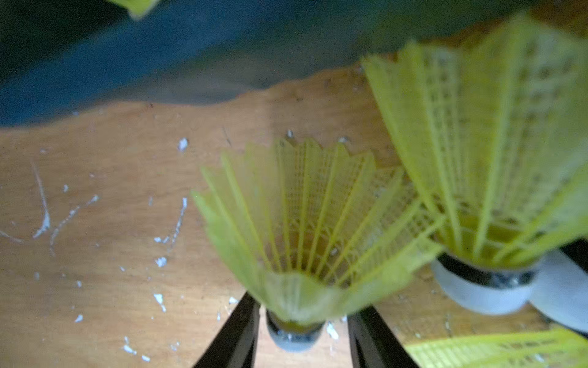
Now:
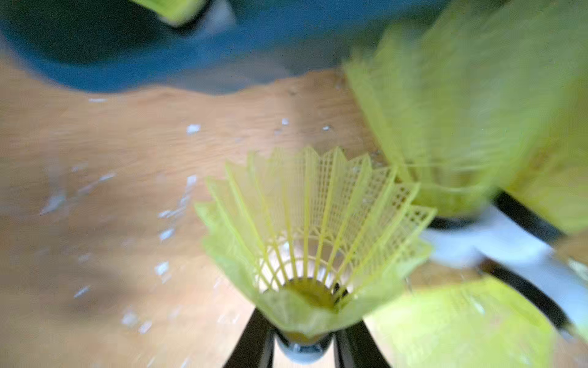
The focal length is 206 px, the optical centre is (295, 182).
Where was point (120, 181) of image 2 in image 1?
[108, 203]
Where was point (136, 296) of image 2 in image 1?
[135, 325]
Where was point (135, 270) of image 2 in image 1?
[132, 298]
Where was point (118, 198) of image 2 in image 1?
[108, 222]
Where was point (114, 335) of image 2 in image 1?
[116, 363]
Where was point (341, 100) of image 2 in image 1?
[361, 104]
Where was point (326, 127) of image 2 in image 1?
[342, 139]
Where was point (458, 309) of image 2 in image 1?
[513, 361]
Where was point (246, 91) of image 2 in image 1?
[242, 97]
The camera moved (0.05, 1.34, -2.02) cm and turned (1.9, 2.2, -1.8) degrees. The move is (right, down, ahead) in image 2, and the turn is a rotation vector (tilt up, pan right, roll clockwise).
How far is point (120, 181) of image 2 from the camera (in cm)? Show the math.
Match in image 1: (108, 203)
Lens distortion: small
With the camera's turn undone = (108, 203) rotated by (-1.9, -2.2, 1.8) degrees = (92, 205)
Shift in x = 92 − 120 = -28 px
Pixels from centre = 92 − 295 = -203 px
Depth = (focal length × move right − pixels from centre × move ahead) / shift = (206 × 0.05 − (-203) × (-2.02)) / (-28) = (10.3 − 410.06) / (-28) = -399.76 / (-28) = 14.3 cm
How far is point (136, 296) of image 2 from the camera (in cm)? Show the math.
Match in image 1: (135, 325)
Lens distortion: small, but non-square pixels can throw off triangulation
Depth ≈ 15.6 cm
